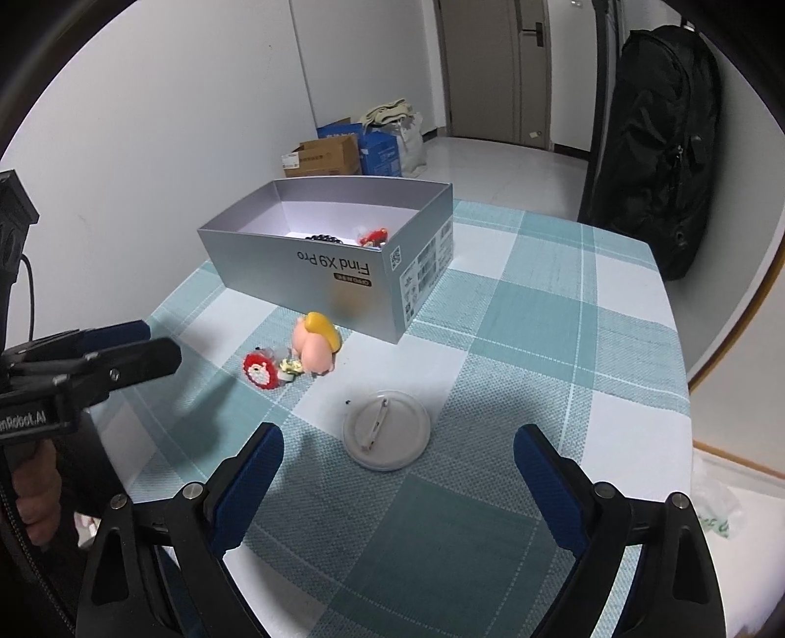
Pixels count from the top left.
I'm wondering whether the white round disc is less wide than 2.6 in.
[a] Yes
[b] No
a

Find the distance between the small red ornament @ <260, 368> and the white round disc @ <405, 430>.
[a] 3 in
[b] 2 in
a

